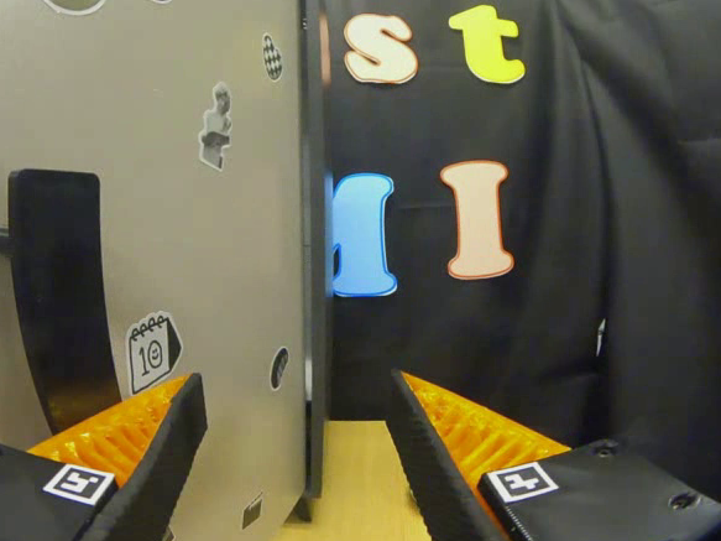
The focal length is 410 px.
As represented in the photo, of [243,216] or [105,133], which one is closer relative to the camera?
[105,133]

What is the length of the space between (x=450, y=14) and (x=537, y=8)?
0.288m

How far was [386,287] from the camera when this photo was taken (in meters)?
0.836

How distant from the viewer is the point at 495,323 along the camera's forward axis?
876mm

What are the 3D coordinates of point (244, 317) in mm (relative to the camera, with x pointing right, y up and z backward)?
(-85, -42, -286)

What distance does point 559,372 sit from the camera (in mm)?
837

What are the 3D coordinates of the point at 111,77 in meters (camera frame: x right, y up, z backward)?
(-0.114, 0.100, -0.136)

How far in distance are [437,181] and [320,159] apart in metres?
0.518

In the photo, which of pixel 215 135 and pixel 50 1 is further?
pixel 215 135

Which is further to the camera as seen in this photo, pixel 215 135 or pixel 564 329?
pixel 564 329

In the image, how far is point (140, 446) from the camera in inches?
3.67

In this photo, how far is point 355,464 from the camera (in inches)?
26.37

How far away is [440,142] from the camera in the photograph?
833mm

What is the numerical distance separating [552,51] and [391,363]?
0.976 metres

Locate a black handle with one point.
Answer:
(57, 295)

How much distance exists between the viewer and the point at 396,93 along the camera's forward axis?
818 millimetres

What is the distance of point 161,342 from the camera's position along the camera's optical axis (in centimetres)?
19.3

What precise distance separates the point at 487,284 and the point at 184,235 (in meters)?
0.765
